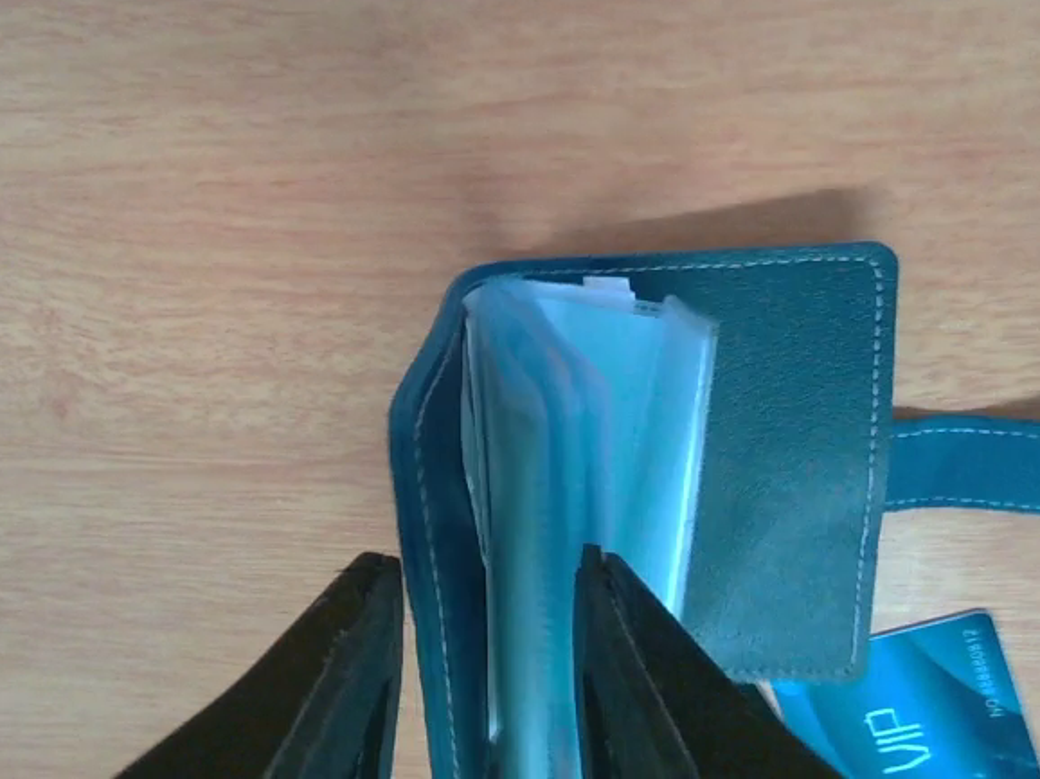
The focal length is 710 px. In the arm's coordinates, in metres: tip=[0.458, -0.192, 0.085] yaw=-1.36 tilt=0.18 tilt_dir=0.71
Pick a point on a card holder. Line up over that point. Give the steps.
Card holder: at (780, 598)
Going straight down, the gripper lands at: (495, 543)
Offset right in the image: about 0.060 m
Offset up in the image: about -0.037 m
Image right, in the arm's axes = (cos(yaw), sin(yaw)) = (cos(-1.36), sin(-1.36)) = (0.209, -0.978)
Image up, in the arm's axes = (-sin(yaw), cos(yaw)) = (0.978, 0.209)
Move = offset right * image right + offset up * image up = 0.060 * (0.209, -0.978) + (-0.037) * (0.978, 0.209) = (-0.024, -0.066) m
Target = tip + move = (0.458, -0.192) + (-0.024, -0.066) = (0.434, -0.258) m
Length of the move = sqrt((-0.024)^2 + (-0.066)^2) = 0.070 m
Already lined up (within 0.02 m)? 0.070 >= 0.02, so no
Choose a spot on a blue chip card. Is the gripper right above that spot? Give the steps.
Blue chip card: at (934, 707)
Going straight down, the gripper lands at: (495, 543)
Offset right in the image: about 0.106 m
Offset up in the image: about -0.077 m
Image right, in the arm's axes = (cos(yaw), sin(yaw)) = (cos(-1.36), sin(-1.36)) = (0.209, -0.978)
Image up, in the arm's axes = (-sin(yaw), cos(yaw)) = (0.978, 0.209)
Move = offset right * image right + offset up * image up = 0.106 * (0.209, -0.978) + (-0.077) * (0.978, 0.209) = (-0.053, -0.120) m
Target = tip + move = (0.458, -0.192) + (-0.053, -0.120) = (0.405, -0.312) m
Length of the move = sqrt((-0.053)^2 + (-0.120)^2) = 0.131 m
Lined up (within 0.02 m)? 0.131 >= 0.02, so no
